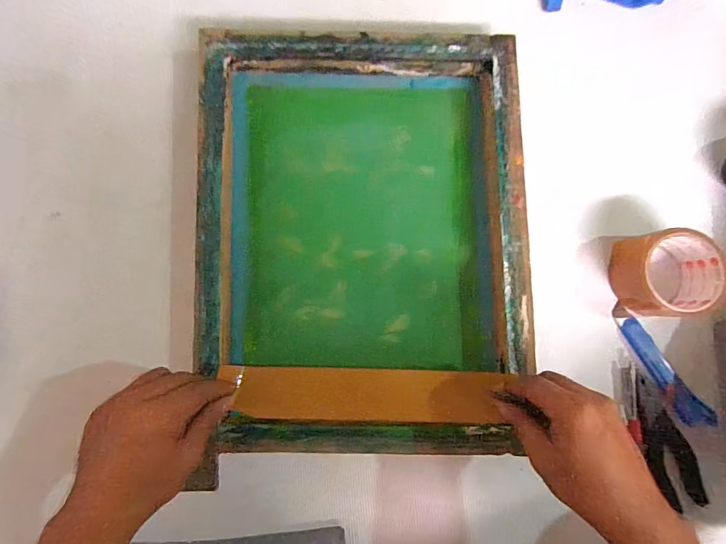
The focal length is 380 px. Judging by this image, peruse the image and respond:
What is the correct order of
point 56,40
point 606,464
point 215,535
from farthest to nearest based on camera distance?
1. point 56,40
2. point 215,535
3. point 606,464

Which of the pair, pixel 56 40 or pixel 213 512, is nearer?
pixel 213 512

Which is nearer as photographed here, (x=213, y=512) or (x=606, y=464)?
(x=606, y=464)

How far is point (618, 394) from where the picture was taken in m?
0.427

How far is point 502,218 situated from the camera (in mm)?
408

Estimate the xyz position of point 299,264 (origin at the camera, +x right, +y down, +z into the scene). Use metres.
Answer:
(-0.072, -0.009, 0.428)

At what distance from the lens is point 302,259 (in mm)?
430

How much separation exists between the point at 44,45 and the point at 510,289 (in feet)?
1.901

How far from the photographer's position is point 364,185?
44.9 cm

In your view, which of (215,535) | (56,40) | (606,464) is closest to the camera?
(606,464)

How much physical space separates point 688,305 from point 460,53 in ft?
1.194

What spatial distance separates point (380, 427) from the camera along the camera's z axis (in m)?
0.391

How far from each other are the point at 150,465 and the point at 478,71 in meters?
0.506

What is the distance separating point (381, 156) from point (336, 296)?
0.571 ft

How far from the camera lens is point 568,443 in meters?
0.301

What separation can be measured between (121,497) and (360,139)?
0.409 m

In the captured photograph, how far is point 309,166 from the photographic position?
44.8 cm

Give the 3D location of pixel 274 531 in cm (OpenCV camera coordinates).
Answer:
(-9.1, 26.5, 39.7)

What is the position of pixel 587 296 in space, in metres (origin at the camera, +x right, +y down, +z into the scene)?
(0.259, 0.028, 0.449)

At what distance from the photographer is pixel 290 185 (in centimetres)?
44.0

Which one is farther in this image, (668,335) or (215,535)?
(668,335)

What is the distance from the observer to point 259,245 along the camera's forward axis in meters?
0.421

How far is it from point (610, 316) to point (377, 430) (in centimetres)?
28.9
